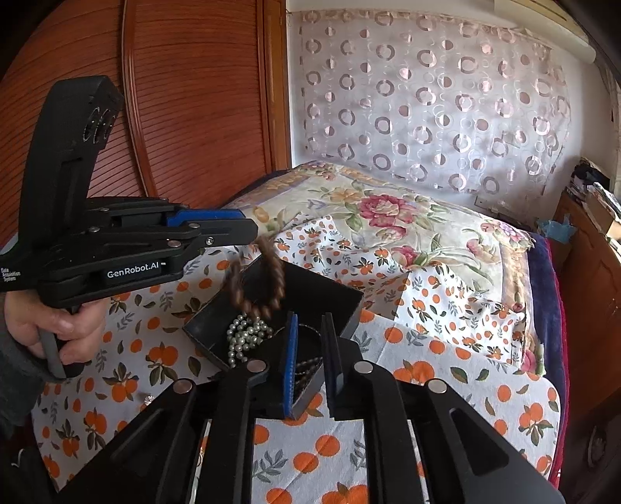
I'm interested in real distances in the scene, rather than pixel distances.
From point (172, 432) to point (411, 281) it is 20 inches.
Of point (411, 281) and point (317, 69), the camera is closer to point (411, 281).
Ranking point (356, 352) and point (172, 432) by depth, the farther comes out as point (356, 352).
